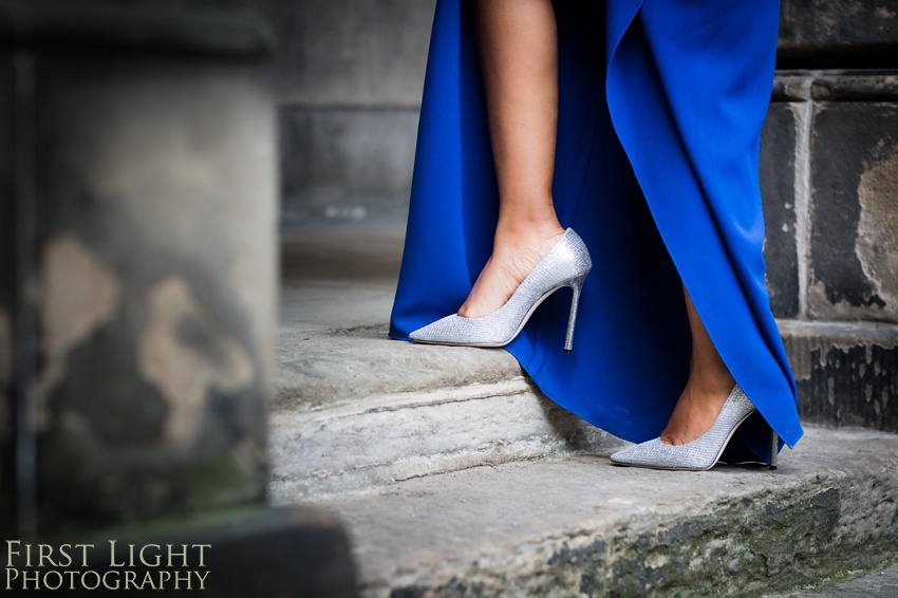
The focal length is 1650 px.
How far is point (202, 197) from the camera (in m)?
1.311
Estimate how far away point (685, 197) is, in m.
1.792
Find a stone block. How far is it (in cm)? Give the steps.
Pixel: (780, 206)
Opposite edges: (778, 103), (782, 316)
Size in pixels = sqrt((782 - 778)^2 + (316 - 103)^2) = 213 px
Actual size ≈ 28.1 cm
Depth = focal length * actual size / size in pixels = 1650 * 28.1 / 213 = 217.7 cm
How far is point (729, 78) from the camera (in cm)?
180.5
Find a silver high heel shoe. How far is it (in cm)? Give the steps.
Pixel: (521, 302)
Opposite edges: (413, 340), (591, 260)
Size in pixels = sqrt((591 - 413)^2 + (340 - 260)^2) = 195 px
Actual size ≈ 22.3 cm
Depth = focal length * actual size / size in pixels = 1650 * 22.3 / 195 = 188.7 cm
